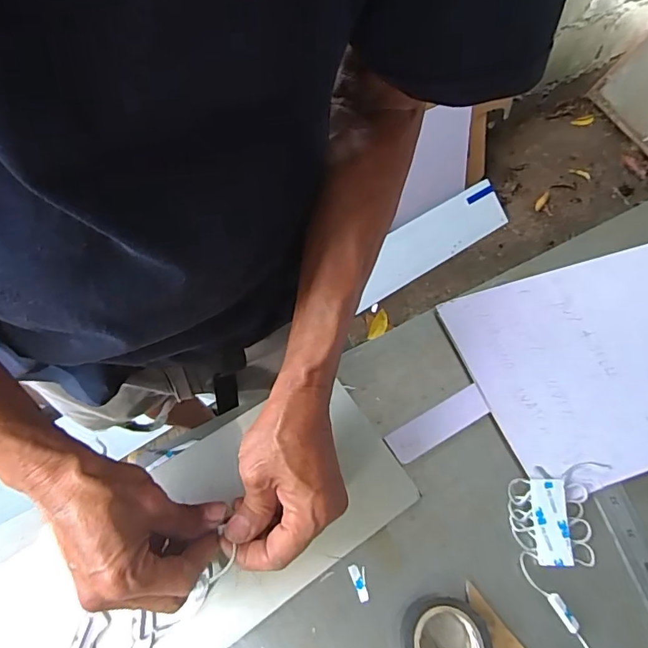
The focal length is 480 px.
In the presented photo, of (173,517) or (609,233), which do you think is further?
(609,233)

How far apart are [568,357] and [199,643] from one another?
40.2cm

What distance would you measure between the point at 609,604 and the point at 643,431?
0.477ft

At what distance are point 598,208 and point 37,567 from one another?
1813 mm

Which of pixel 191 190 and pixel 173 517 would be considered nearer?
pixel 191 190

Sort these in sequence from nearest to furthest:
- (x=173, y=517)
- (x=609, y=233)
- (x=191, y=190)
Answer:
(x=191, y=190)
(x=173, y=517)
(x=609, y=233)

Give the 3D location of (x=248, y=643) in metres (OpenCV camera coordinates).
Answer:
(-0.056, 0.230, 0.355)

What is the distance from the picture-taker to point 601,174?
1.707 metres

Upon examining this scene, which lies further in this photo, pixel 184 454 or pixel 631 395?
pixel 631 395

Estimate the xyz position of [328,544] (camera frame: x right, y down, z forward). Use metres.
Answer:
(0.002, 0.173, 0.388)

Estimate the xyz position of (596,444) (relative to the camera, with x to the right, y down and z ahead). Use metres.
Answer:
(0.232, 0.102, 0.438)

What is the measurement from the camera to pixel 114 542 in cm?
28.2

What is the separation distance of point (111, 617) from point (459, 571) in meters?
0.263

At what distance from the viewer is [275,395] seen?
34.0cm

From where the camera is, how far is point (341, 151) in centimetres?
36.0

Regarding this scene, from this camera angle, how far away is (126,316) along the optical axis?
0.946 ft

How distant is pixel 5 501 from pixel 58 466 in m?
0.966

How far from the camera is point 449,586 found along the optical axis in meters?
0.386

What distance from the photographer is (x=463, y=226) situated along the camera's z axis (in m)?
1.510

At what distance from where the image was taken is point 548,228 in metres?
1.550

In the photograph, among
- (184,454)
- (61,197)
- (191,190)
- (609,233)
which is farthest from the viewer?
(609,233)

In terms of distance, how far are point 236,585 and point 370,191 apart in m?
0.308

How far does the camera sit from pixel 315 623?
36.5cm
